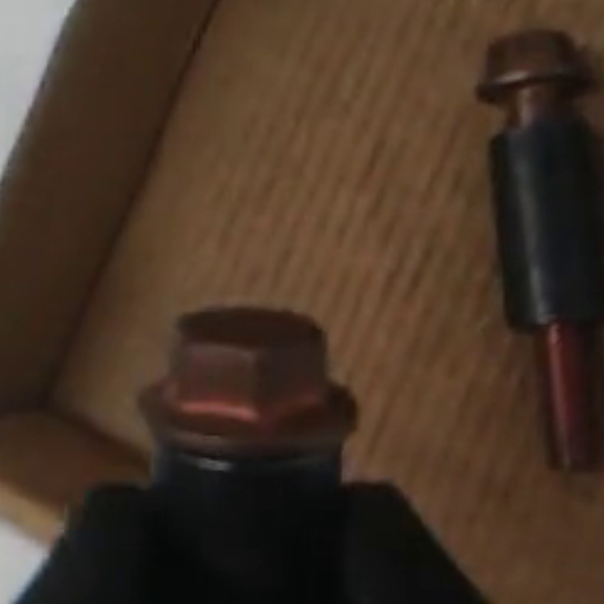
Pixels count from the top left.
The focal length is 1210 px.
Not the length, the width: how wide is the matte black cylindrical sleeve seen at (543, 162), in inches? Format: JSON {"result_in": 0.7}
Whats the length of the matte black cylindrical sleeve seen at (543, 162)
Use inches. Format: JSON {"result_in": 1.4}
